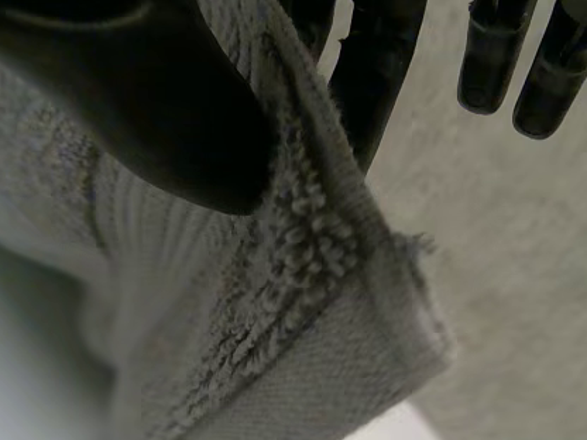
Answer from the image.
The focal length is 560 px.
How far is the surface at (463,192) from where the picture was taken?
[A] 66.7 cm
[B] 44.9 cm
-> A
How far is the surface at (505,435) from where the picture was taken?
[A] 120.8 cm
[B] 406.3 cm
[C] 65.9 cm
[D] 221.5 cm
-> C
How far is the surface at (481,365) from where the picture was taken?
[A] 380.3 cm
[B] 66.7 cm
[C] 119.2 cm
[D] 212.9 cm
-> B
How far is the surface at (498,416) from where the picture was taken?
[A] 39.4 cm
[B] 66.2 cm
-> B
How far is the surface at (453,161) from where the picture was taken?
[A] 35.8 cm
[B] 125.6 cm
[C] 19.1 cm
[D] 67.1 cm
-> D
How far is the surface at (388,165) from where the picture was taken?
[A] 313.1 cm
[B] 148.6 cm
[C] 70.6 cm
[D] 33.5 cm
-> C
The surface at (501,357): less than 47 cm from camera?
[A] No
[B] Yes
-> A
